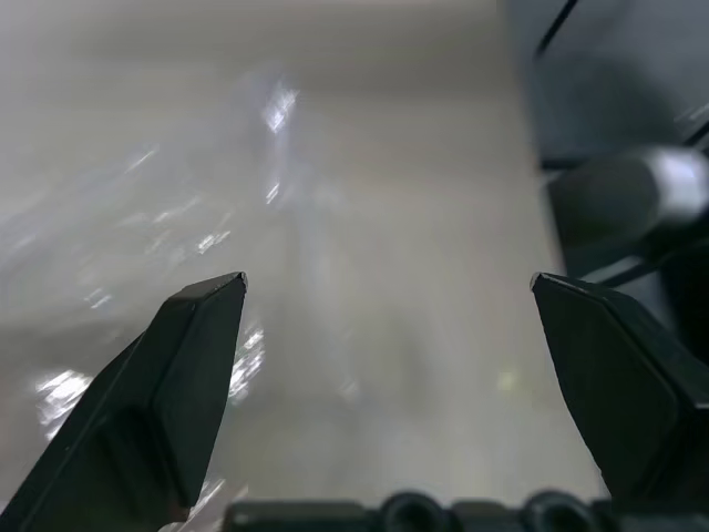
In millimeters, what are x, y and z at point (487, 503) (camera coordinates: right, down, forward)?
(20, 35, 64)

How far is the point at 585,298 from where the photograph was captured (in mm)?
81

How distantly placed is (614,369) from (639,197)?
35.3cm

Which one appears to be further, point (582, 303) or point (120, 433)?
point (582, 303)

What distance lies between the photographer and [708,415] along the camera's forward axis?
0.057 meters

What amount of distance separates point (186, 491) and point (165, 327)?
0.026m

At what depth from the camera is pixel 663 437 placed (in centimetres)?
6.2

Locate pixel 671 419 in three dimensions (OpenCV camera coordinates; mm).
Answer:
(44, 21, 60)

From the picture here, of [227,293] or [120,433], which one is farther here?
[227,293]

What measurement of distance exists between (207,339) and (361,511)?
38 millimetres

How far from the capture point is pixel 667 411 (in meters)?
0.061

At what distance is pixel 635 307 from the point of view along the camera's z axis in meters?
0.074

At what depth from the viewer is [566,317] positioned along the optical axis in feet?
0.288

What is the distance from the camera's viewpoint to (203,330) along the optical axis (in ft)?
0.246

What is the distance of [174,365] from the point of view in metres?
0.064

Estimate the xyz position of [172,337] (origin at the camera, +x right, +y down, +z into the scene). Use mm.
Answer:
(-28, 11, 68)

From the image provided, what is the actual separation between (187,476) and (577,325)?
7.3cm

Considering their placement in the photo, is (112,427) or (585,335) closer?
(112,427)

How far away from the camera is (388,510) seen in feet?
0.200

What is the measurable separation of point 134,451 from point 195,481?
0.014m
